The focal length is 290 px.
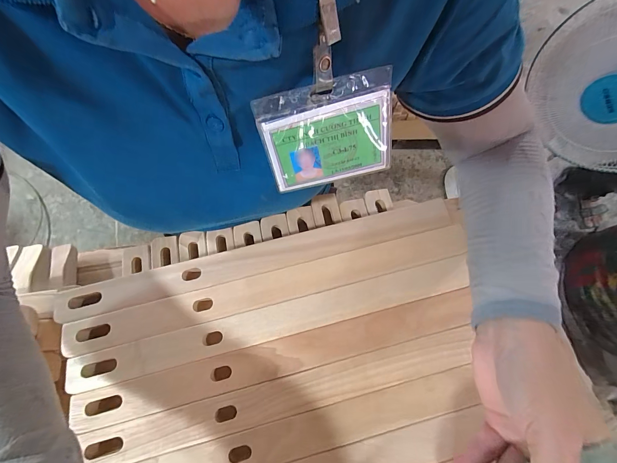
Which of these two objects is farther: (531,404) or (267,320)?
(267,320)

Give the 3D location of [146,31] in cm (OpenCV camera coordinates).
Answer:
(-8.2, -10.1, 14.8)

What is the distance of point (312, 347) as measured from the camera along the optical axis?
0.938 feet

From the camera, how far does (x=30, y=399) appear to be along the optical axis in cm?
18.6

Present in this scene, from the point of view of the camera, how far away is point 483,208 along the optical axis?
271 mm

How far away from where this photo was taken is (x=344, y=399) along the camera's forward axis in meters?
0.27

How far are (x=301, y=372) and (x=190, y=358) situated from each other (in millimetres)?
108

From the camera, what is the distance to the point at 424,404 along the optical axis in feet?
0.88

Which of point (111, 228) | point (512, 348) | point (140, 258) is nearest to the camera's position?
point (512, 348)

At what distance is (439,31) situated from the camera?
190mm

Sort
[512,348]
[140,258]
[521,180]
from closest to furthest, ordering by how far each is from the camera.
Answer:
[512,348], [521,180], [140,258]

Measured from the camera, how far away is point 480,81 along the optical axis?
0.22 m

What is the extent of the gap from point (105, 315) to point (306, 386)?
214 millimetres

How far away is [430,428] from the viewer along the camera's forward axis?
0.26m

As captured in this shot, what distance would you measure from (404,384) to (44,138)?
1.095ft

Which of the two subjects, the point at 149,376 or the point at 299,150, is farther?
the point at 149,376

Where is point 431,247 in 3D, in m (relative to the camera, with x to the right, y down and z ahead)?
(0.133, 0.017, 0.317)

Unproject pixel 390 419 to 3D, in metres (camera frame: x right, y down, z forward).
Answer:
(0.073, 0.169, 0.263)

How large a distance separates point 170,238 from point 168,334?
0.12 m

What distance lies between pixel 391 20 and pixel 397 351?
0.879 ft

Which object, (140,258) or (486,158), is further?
(140,258)

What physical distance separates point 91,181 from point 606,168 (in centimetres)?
123.6

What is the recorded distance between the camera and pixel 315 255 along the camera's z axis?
315mm
